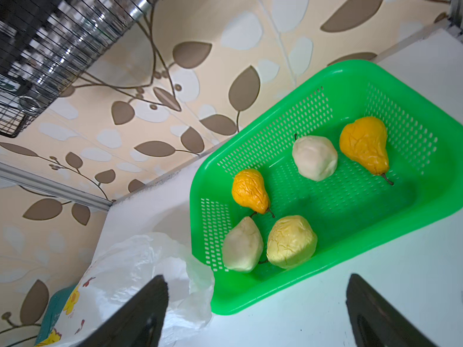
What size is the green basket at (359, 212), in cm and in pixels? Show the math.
True span ≈ 38.0 cm
Opposite edges: (191, 231), (447, 114)
Span in the image = sqrt((447 - 191)^2 + (231 - 114)^2) = 281 px
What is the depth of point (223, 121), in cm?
53.5
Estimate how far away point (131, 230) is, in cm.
64.8
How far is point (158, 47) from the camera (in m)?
0.389
